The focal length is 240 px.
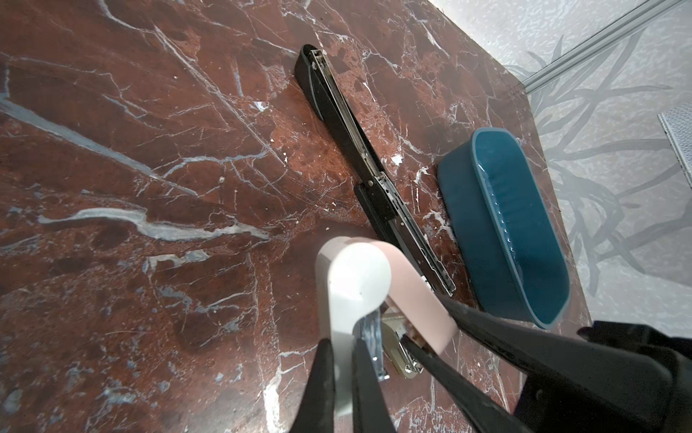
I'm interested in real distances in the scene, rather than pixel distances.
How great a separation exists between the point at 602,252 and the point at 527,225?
1.322ft

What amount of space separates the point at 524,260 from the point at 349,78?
380 mm

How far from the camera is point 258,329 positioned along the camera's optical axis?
0.181 meters

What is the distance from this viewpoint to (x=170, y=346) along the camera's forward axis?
152mm

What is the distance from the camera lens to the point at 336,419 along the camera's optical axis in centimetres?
19.3

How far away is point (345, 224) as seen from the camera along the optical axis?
24.7 cm

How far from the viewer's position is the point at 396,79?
1.187ft

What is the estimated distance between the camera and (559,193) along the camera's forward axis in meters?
0.677

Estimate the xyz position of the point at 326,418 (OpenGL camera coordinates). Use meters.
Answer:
(-0.004, -0.047, -0.060)

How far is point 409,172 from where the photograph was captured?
32.4 centimetres

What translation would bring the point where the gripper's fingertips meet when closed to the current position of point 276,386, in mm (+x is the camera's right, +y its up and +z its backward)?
(-49, -66, -84)

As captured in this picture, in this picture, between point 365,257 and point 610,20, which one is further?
point 610,20

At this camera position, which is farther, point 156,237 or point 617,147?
point 617,147

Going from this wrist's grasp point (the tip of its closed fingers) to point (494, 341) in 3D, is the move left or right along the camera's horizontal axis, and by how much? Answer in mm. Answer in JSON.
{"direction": "right", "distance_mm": 65}

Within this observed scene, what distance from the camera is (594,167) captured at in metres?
0.624

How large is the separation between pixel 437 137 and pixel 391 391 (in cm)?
32.7

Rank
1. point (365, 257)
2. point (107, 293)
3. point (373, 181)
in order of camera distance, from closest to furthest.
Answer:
point (365, 257)
point (107, 293)
point (373, 181)

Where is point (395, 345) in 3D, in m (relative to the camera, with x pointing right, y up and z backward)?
(0.048, -0.117, -0.233)

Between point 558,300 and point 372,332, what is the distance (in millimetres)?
381

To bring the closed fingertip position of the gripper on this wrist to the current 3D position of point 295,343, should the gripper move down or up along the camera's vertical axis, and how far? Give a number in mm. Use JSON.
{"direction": "down", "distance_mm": 44}

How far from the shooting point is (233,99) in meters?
0.215

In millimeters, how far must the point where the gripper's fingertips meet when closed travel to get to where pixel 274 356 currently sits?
113

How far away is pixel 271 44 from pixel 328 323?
27.0 cm

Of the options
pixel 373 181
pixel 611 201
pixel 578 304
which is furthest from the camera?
pixel 611 201

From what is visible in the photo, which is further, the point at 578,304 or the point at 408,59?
the point at 578,304

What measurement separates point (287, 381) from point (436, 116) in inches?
15.50

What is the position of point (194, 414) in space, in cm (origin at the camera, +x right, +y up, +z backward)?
(-9.3, -11.5, -15.0)
